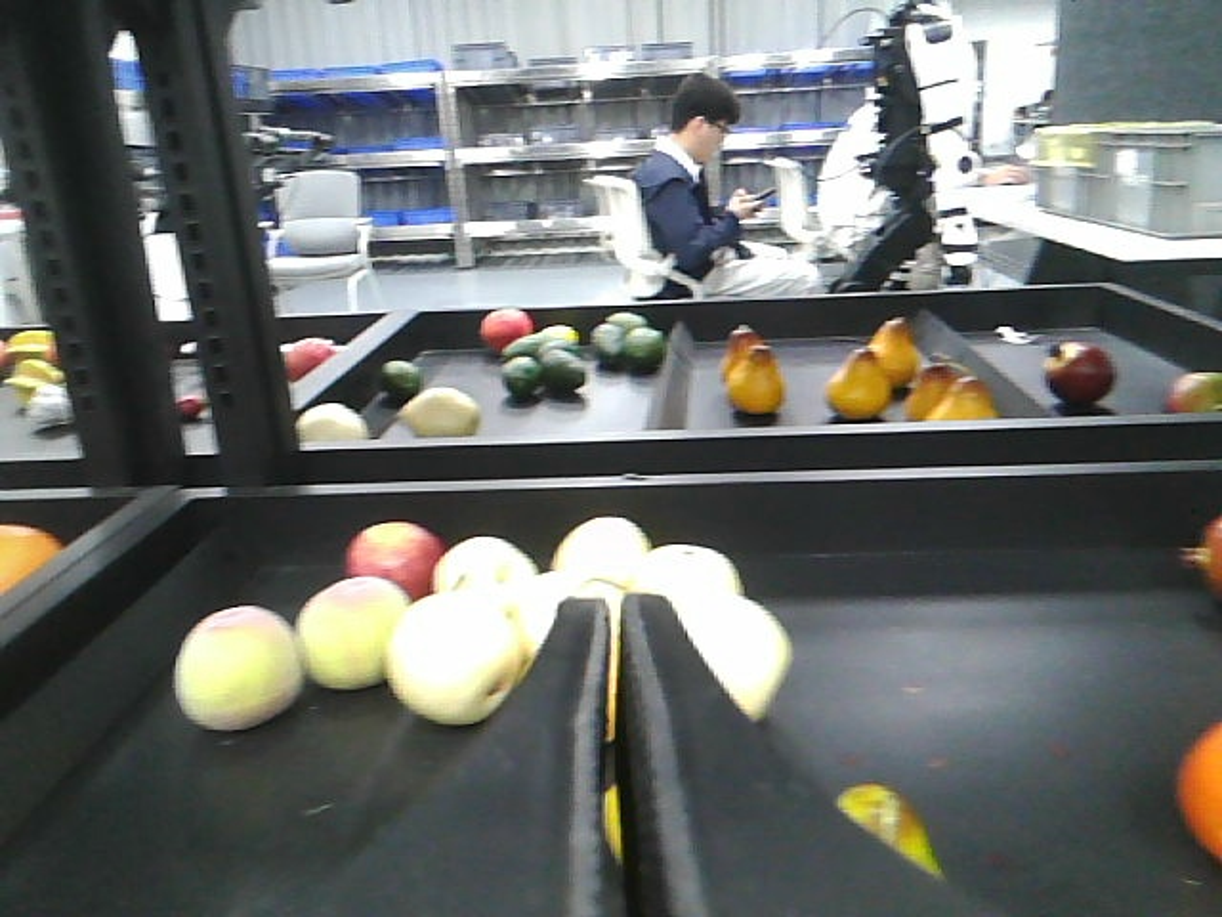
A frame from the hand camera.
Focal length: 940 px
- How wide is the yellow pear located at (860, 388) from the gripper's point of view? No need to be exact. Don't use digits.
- eight centimetres
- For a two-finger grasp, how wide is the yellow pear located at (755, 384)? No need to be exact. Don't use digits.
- seven centimetres
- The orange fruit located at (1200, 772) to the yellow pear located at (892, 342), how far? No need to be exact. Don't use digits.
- eighty-three centimetres
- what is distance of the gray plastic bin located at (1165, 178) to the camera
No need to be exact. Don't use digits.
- one hundred ninety-nine centimetres
